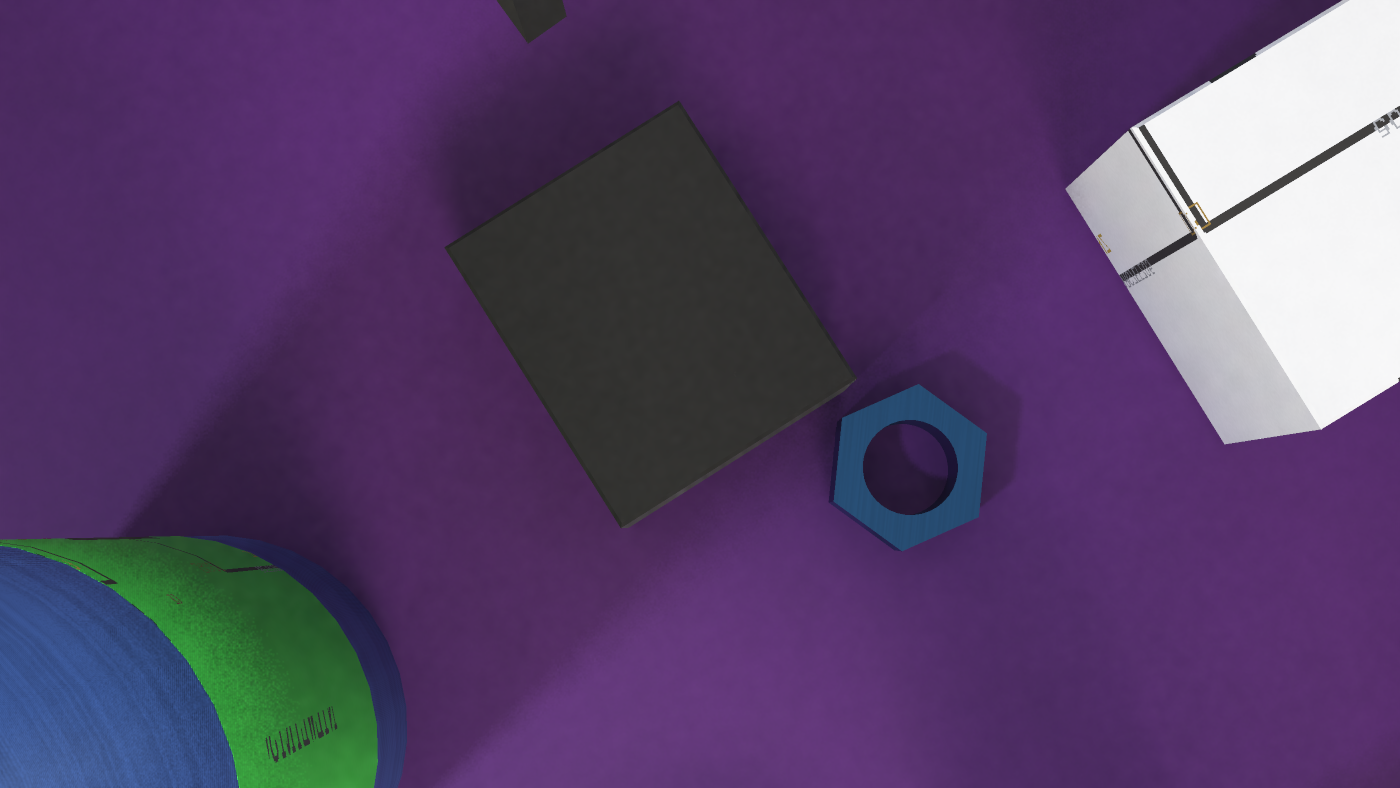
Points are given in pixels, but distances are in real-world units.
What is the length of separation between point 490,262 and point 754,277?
5.5cm

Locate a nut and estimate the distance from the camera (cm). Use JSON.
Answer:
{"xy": [956, 448], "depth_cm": 42.1}

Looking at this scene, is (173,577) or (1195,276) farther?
(1195,276)

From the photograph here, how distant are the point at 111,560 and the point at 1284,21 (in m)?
0.292

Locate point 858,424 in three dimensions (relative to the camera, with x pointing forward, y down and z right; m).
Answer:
(0.421, 0.007, 0.035)

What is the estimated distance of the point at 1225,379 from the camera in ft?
1.340

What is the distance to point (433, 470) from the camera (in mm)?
438

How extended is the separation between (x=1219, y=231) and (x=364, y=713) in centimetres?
19.4

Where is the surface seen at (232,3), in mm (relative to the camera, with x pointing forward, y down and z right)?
(445, -91, -109)

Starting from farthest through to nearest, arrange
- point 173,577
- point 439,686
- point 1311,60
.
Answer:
point 439,686 → point 1311,60 → point 173,577

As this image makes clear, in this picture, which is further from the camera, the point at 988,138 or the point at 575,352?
the point at 988,138

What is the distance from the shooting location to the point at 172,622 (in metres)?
0.289

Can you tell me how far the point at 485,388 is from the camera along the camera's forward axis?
0.439m

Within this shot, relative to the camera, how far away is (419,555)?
436 mm

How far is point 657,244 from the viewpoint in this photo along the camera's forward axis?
1.311 feet

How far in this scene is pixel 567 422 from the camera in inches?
15.63

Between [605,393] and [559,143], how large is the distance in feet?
0.245

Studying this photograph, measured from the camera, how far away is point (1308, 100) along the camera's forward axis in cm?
37.2
